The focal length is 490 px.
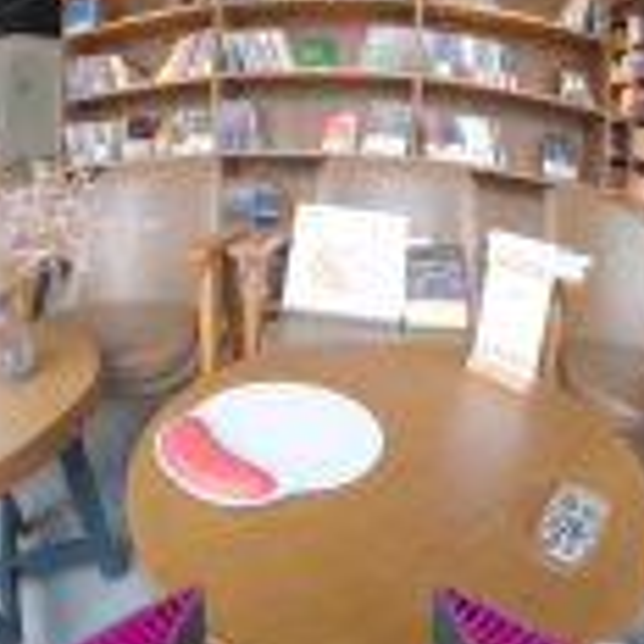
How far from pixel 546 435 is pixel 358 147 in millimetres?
2066

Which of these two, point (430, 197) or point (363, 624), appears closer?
point (363, 624)

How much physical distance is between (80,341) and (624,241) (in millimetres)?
1410

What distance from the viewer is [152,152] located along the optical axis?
2.314m

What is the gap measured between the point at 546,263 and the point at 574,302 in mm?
708

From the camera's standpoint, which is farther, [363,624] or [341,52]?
[341,52]

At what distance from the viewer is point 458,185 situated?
1.302m

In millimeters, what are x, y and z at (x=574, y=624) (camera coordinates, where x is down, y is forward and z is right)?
(235, 297, 209)

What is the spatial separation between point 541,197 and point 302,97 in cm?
129.1

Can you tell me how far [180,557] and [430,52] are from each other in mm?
2147

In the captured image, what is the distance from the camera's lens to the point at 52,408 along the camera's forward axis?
1.895ft

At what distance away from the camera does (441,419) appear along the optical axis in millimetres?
599

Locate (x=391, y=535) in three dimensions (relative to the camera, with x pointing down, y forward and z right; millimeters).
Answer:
(190, 405, 63)

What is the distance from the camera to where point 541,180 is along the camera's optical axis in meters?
2.052

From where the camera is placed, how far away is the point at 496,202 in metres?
2.308

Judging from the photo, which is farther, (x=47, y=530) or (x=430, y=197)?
(x=430, y=197)

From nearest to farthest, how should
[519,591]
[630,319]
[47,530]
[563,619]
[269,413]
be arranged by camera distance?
[563,619] < [519,591] < [269,413] < [47,530] < [630,319]

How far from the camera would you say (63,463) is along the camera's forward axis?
2.538 feet

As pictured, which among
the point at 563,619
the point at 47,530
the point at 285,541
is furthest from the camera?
the point at 47,530

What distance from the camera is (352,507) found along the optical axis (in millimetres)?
439

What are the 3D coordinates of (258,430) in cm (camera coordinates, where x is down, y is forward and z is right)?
(12.5, 55.7, -7.5)

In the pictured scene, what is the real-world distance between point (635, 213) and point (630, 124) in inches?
111.96

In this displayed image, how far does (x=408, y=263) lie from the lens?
1241 mm
